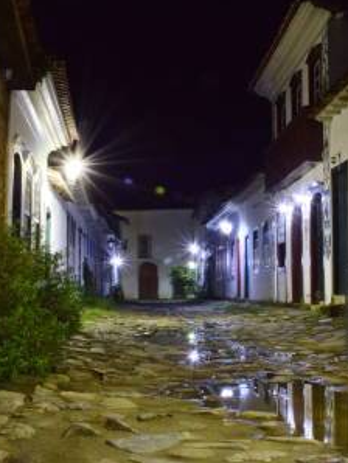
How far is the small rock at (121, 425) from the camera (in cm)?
354.4
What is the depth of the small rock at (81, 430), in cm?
339.6
